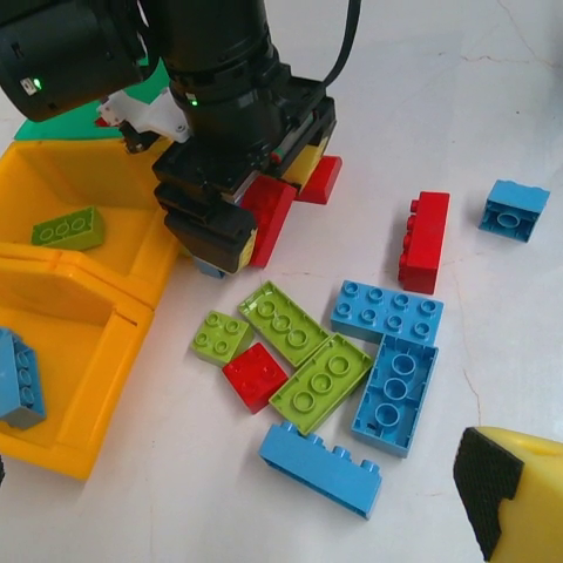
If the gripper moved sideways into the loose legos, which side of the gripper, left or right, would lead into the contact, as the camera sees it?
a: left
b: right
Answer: b
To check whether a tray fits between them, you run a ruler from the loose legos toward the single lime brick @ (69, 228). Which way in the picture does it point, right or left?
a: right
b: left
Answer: b
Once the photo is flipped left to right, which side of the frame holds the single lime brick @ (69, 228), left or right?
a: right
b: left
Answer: a
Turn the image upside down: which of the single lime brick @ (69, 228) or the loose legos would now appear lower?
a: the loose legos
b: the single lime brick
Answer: b
